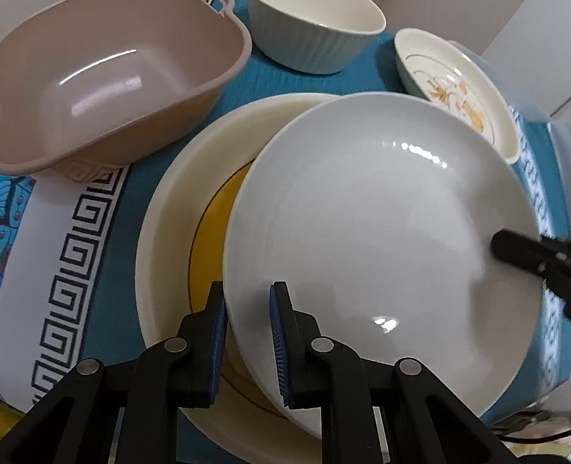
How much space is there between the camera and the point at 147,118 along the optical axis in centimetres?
11.9

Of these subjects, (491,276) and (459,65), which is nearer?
(491,276)

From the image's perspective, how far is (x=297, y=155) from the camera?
0.469 ft

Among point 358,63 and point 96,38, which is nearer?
point 96,38

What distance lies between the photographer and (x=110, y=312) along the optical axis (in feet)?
0.474

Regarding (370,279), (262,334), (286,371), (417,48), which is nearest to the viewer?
(286,371)

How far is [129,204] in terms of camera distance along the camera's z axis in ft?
0.554

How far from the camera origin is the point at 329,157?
157 mm

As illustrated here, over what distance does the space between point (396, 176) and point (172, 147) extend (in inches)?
6.04

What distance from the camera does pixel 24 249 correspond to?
135 millimetres

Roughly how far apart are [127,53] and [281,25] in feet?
0.473

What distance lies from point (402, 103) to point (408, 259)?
9.4 cm

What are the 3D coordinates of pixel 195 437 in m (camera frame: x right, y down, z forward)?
(-0.048, 0.122, 0.132)

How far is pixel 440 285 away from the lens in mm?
164

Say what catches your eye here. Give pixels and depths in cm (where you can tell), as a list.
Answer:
- plain white ceramic plate (381,230): 16.5 cm
- cream yellow-centred plate (179,230)

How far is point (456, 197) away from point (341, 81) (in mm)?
161

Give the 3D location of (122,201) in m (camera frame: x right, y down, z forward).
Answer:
(-0.106, -0.020, 0.168)

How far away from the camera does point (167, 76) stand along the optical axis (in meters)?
0.204
